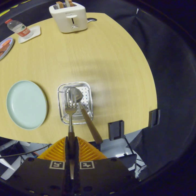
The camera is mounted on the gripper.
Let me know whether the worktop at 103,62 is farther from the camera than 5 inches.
yes
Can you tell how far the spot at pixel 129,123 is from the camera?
Estimated at 301 millimetres.
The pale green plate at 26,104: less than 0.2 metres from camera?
no
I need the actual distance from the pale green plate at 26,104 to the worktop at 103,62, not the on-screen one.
Estimated: 338 millimetres.
